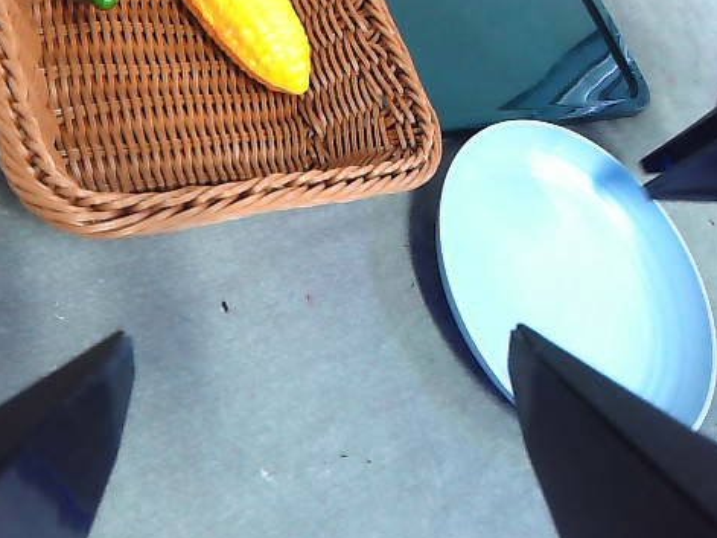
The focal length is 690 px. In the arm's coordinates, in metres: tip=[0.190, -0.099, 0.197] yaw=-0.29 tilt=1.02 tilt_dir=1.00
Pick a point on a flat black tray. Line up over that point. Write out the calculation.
Flat black tray: pixel (495, 22)
Going straight down, the gripper lands at: (128, 511)
Offset right in the image ≈ 0.208 m
Offset up in the image ≈ 0.337 m
Image right, in the arm's axes = (cos(yaw), sin(yaw)) = (cos(-0.29), sin(-0.29)) = (0.958, -0.286)
Image up, in the arm's axes = (-sin(yaw), cos(yaw)) = (0.286, 0.958)
Move = offset right × image right + offset up × image up = 0.208 × (0.958, -0.286) + 0.337 × (0.286, 0.958) = (0.296, 0.263) m
New position = tip + move = (0.190, -0.099) + (0.296, 0.263) = (0.486, 0.164) m
Distance to move = √(0.296² + 0.263²) = 0.396 m
Already lined up (within 0.02 m)? 0.396 ≥ 0.02, so no
